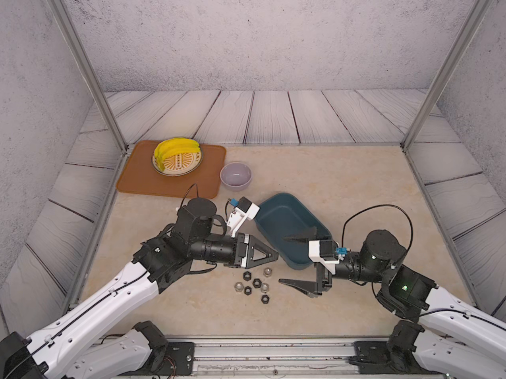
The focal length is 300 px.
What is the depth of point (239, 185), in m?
1.027
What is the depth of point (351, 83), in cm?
105.3
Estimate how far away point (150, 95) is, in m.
1.089
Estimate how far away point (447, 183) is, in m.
1.031
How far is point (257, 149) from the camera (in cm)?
123.1
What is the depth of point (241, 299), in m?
0.847
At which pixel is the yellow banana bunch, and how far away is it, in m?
(167, 147), 1.151 m
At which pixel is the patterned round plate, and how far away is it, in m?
(181, 165), 1.159 m
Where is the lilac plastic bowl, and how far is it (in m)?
(235, 176), 1.093 m
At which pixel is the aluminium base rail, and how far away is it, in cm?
(325, 356), 76.1 cm
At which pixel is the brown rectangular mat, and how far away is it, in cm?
(139, 172), 113.8 cm
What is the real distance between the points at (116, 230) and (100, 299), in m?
0.578
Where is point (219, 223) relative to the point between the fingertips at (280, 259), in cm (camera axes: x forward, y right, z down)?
-7.8, -11.9, -9.1
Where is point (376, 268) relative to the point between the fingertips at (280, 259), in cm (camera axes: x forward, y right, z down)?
-7.8, 16.8, -0.7
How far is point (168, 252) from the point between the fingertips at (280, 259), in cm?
23.2
